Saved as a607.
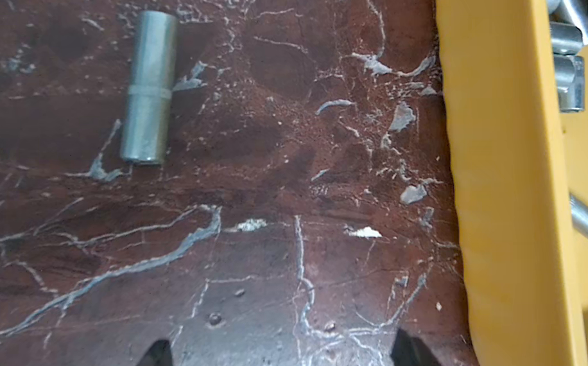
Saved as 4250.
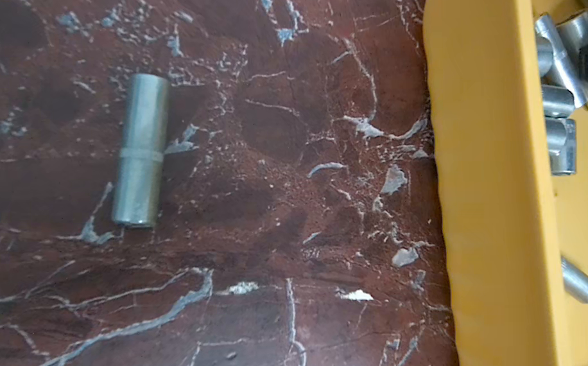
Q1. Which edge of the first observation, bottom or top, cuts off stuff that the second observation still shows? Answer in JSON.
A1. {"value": "top"}

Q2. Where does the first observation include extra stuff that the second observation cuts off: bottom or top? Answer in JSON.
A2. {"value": "bottom"}

